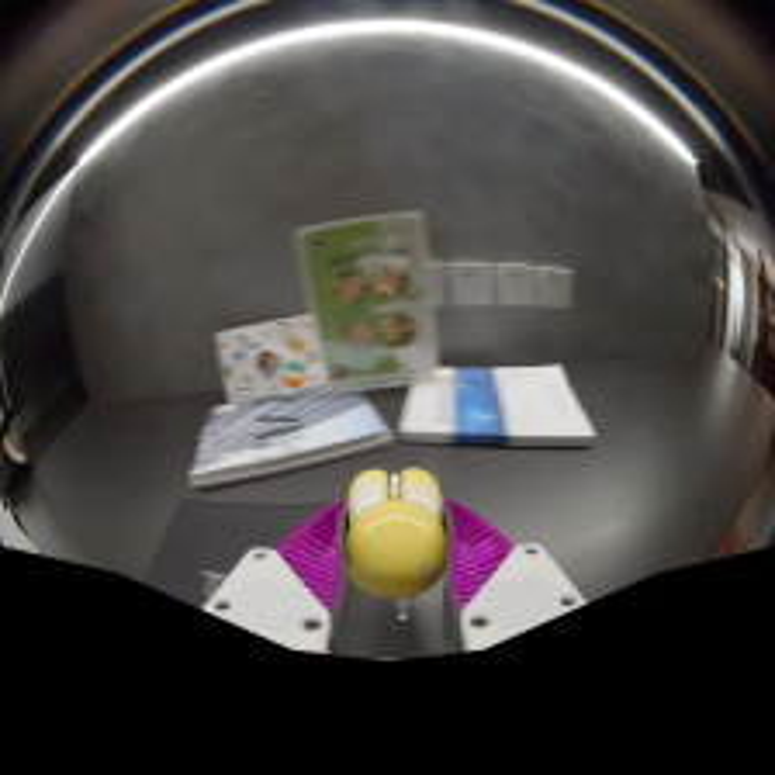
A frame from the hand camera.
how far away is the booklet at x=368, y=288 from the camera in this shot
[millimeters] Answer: 497 millimeters
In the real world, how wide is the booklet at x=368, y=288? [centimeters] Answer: 19.9 centimeters
